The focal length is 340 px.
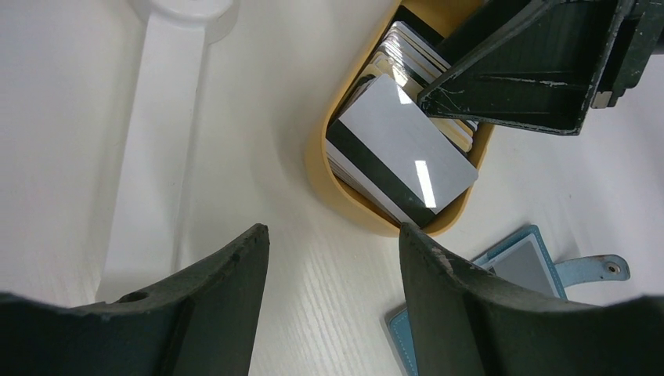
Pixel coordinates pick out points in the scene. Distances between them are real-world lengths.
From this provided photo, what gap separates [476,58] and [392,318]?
16.3cm

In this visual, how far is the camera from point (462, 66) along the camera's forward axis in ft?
0.557

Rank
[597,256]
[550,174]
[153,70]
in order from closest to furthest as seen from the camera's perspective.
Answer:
[153,70]
[597,256]
[550,174]

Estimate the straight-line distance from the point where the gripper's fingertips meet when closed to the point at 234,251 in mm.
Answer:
52

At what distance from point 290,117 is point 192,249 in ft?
0.331

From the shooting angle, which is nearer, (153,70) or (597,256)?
(153,70)

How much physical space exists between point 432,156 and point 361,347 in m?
0.128

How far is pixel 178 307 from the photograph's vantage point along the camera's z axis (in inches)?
2.55

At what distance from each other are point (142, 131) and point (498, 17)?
214 mm

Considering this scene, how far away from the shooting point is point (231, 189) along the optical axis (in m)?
0.201

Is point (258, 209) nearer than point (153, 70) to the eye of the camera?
No

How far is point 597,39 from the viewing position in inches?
5.78

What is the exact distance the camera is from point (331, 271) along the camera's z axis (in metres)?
0.215

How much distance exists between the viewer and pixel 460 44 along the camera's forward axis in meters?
0.218

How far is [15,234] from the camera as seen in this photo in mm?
161

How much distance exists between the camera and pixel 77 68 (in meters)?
0.181

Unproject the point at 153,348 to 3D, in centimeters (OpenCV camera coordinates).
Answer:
(-3.0, 2.6, 5.5)

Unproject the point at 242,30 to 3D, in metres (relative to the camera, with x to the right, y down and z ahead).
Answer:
(-0.062, -0.103, 0.218)

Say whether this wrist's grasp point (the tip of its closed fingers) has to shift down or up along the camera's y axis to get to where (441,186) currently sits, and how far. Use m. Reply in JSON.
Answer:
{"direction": "up", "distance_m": 0.020}

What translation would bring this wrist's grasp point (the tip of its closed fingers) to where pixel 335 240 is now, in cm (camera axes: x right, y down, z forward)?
(0.1, 1.4, 7.0)

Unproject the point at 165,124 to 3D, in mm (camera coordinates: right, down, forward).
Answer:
(-89, -33, 175)

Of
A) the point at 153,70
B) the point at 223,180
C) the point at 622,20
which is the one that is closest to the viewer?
the point at 622,20

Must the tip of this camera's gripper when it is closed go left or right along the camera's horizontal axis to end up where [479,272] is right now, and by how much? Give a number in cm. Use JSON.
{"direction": "right", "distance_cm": 4.0}

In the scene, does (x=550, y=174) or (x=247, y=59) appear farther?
(x=550, y=174)

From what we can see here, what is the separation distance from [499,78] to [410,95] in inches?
2.14

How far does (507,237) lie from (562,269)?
0.197ft

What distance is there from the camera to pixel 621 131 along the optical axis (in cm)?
35.3
